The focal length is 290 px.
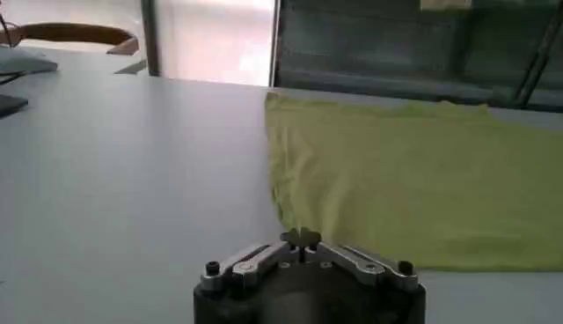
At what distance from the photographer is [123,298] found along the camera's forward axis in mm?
261

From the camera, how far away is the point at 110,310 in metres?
0.251

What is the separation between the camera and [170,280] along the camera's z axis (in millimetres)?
277

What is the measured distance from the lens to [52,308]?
24.7 centimetres
